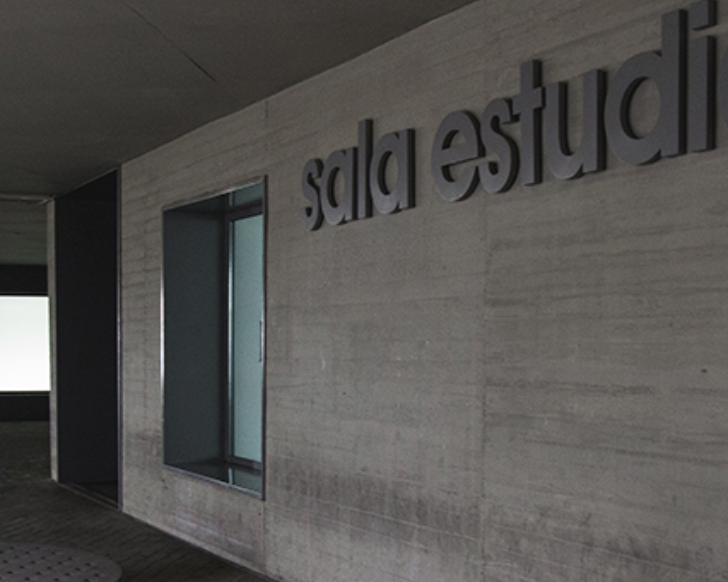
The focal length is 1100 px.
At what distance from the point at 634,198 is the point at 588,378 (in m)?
0.74

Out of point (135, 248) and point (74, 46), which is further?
point (135, 248)

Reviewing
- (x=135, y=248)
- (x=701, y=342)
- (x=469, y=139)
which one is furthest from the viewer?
(x=135, y=248)

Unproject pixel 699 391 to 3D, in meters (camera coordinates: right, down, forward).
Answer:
(1.19, 0.37, 4.02)

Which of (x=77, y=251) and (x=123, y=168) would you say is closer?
(x=123, y=168)

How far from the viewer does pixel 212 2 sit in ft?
17.4

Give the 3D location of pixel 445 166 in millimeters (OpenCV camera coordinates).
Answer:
(384, -597, 5399)

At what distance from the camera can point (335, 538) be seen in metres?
6.31

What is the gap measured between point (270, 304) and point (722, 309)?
12.1 ft

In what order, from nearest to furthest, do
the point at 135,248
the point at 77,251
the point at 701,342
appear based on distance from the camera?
the point at 701,342 < the point at 135,248 < the point at 77,251

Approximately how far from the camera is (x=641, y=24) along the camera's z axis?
4.36m

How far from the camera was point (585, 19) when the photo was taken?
464 cm

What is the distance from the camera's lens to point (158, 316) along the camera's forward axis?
8.94m

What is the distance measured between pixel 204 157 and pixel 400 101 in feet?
9.01

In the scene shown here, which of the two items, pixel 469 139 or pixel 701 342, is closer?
pixel 701 342

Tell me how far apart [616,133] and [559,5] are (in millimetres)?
720

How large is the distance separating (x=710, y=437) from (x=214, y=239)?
574cm

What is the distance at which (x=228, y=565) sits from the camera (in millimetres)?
7438

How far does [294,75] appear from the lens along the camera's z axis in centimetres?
673

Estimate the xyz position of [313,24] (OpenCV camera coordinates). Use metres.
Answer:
(-0.27, -1.35, 5.69)

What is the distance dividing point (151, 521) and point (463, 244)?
4.92 meters

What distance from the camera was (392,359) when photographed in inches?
230

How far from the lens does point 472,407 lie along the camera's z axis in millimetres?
5178
